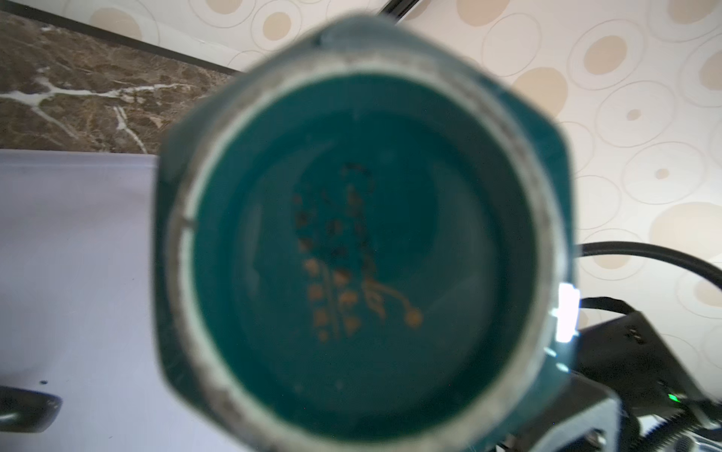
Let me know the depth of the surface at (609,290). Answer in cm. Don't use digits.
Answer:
Fifty-three centimetres.
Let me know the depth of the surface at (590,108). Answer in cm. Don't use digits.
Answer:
Forty-eight centimetres.
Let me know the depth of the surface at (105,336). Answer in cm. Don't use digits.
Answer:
Twenty-two centimetres.
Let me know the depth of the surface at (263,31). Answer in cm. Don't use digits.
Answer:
Forty-seven centimetres.
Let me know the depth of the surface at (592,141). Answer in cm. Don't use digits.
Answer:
Forty-nine centimetres.
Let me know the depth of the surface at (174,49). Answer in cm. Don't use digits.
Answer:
Forty-one centimetres.
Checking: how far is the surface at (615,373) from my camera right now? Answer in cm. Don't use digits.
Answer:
Nineteen centimetres.
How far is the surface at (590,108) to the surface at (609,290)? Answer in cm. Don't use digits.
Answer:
Thirty-five centimetres.
